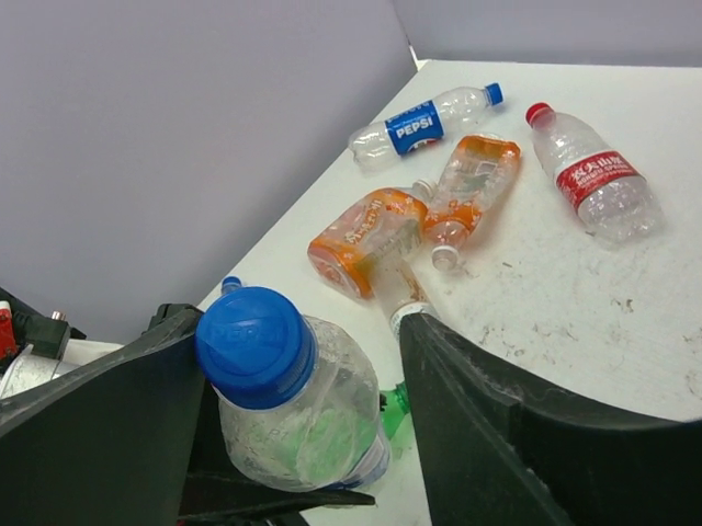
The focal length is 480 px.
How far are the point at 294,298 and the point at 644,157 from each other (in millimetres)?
458

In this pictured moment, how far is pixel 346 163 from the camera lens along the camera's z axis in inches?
32.21

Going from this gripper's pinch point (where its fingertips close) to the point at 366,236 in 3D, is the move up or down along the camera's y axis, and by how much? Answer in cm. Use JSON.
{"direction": "up", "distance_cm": 5.2}

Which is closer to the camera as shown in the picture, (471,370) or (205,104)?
(471,370)

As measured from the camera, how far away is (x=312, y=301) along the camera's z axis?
648mm

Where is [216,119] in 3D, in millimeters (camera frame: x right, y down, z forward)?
(-207, -220, 718)

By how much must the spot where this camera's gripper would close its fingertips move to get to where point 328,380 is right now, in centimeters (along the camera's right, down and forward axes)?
(0.7, 2.0, 0.7)

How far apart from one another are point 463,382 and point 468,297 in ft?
1.533

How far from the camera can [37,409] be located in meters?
0.068

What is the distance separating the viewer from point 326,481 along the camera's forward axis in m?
0.172

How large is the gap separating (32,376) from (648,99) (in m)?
0.704

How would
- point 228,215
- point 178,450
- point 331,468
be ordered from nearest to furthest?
point 178,450 → point 331,468 → point 228,215

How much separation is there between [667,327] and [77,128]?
2.286 ft

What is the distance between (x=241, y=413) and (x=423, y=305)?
0.390 metres

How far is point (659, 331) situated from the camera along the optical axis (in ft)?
1.443

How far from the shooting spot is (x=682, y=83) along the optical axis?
60.6 cm

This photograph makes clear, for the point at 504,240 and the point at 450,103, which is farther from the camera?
the point at 450,103

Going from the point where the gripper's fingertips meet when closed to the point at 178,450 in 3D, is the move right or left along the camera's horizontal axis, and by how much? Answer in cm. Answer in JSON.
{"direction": "left", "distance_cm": 2.7}

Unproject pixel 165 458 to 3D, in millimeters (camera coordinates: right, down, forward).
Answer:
(-42, 44, 103)

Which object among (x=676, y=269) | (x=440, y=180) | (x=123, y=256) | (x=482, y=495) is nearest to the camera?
(x=482, y=495)

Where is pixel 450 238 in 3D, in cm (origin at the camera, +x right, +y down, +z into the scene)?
(11.3, -2.8, 55.8)

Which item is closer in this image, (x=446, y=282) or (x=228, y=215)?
(x=446, y=282)

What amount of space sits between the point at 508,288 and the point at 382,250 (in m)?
0.148

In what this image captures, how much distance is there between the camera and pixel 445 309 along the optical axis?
1.804 feet

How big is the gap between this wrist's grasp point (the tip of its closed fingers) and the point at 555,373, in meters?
0.377

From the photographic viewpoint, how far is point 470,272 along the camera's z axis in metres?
0.568

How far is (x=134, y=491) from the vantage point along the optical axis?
0.281 feet
